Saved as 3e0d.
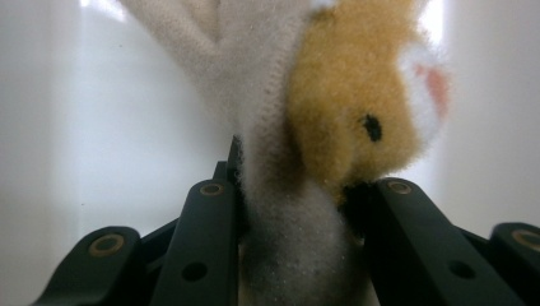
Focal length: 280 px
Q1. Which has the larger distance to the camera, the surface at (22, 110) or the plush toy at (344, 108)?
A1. surface at (22, 110)

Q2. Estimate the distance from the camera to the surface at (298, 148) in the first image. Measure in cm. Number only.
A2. 7.2

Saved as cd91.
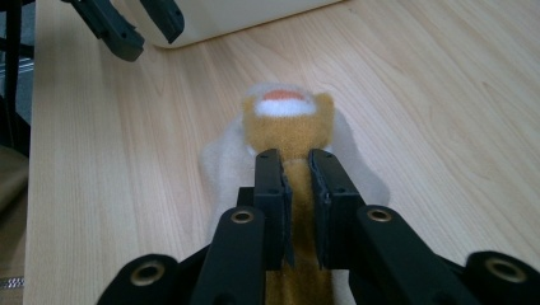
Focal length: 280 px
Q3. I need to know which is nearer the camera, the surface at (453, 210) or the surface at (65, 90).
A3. surface at (453, 210)

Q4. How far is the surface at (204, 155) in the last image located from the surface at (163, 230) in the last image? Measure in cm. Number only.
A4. 6.8

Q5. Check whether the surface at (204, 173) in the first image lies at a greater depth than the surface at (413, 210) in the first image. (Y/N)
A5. Y

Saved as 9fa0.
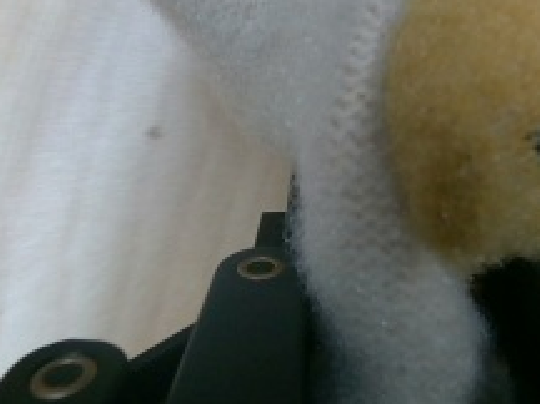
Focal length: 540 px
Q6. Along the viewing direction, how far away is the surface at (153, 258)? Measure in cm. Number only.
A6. 15.0

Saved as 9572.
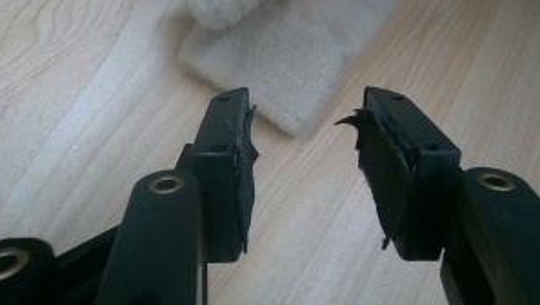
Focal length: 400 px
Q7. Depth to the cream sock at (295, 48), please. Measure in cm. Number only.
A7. 19.4

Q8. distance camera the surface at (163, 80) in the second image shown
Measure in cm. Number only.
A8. 28.0

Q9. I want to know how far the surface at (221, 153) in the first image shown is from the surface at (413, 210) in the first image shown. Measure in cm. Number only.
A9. 8.1

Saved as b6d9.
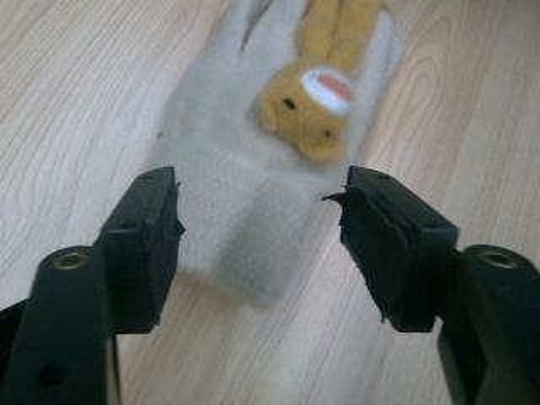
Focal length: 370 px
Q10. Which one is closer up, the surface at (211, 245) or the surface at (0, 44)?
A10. surface at (211, 245)

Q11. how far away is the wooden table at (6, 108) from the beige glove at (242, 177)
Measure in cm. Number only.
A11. 13.1

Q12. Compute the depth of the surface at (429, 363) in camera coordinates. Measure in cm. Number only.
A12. 18.4

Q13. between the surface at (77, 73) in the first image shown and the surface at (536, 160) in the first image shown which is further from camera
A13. surface at (536, 160) in the first image shown

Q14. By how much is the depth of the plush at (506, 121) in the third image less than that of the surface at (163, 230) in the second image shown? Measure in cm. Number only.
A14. 14.8

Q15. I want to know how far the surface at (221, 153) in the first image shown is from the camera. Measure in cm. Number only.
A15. 12.2

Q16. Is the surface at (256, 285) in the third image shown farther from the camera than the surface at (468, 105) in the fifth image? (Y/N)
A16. N

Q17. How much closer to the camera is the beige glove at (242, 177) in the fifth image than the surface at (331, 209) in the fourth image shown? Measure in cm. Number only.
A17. 2.6

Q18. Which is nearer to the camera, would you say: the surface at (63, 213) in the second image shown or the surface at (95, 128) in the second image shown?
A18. surface at (63, 213) in the second image shown

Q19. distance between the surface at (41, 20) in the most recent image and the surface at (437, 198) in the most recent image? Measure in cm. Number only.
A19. 24.5

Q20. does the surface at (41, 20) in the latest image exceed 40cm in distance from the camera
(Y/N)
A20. N

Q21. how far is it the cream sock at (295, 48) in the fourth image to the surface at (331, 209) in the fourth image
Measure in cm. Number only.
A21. 8.2

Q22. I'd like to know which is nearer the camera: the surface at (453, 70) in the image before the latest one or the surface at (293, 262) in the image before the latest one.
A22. surface at (293, 262) in the image before the latest one

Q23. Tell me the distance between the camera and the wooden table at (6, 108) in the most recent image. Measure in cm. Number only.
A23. 17.8

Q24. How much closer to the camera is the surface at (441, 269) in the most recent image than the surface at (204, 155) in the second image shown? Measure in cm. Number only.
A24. 15.8

